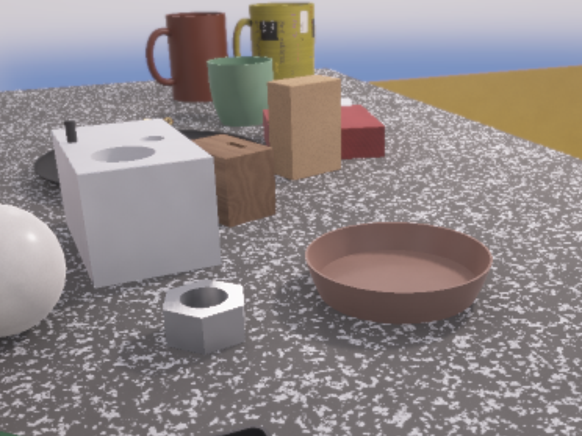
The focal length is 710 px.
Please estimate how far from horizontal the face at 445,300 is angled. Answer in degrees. 72
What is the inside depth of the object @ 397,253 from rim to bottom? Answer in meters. 0.016
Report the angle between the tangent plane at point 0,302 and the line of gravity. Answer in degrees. 6
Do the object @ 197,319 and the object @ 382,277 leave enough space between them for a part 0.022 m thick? yes
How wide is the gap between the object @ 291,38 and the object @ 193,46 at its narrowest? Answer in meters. 0.007
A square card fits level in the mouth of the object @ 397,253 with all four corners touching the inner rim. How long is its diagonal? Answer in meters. 0.101
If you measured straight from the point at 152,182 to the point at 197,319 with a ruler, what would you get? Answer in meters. 0.109
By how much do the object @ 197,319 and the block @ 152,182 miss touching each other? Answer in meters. 0.061
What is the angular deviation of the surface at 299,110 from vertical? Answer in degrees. 0
